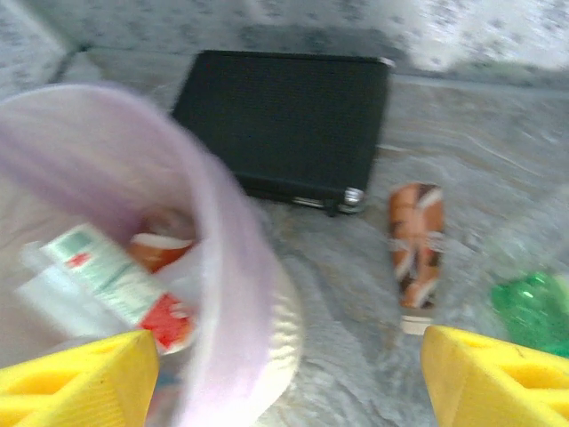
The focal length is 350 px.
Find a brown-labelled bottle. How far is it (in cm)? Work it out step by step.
Position in the image: (417, 241)
Edges: (415, 182), (418, 334)
Size in pixels = √((418 − 415)² + (334 − 182)²) = 152 px
Actual size ≈ 16.2 cm
Distance from the camera = focal length × actual size / size in pixels = 350 × 16.2 / 152 = 37.3 cm
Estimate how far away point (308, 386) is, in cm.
39.4
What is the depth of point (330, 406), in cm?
38.2
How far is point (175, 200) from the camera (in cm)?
35.5
